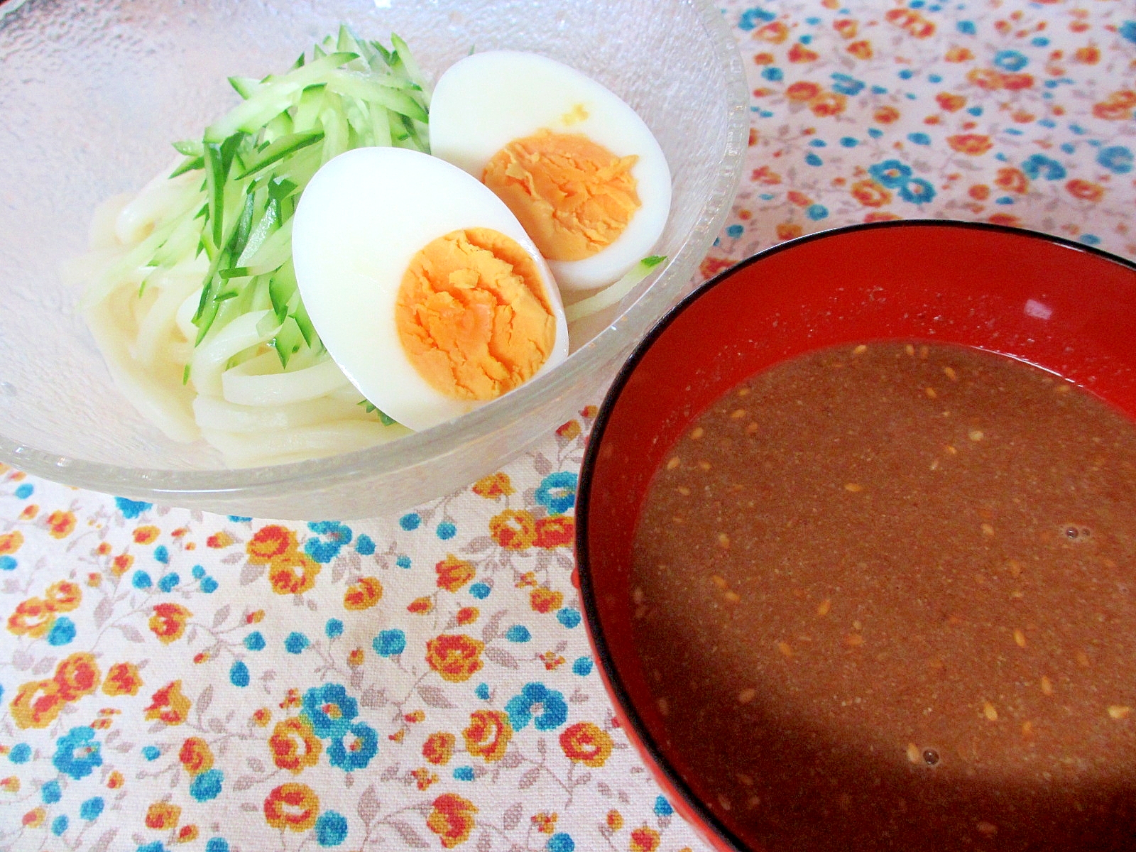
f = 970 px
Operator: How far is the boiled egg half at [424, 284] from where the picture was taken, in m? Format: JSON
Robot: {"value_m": 0.166}
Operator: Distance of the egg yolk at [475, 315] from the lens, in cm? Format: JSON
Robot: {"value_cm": 16.4}
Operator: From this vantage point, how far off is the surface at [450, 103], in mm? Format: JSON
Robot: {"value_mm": 187}
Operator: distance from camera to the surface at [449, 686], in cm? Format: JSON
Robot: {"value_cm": 15.2}
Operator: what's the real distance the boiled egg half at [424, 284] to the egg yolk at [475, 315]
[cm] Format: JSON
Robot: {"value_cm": 1.1}
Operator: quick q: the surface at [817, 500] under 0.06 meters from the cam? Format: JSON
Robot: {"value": false}
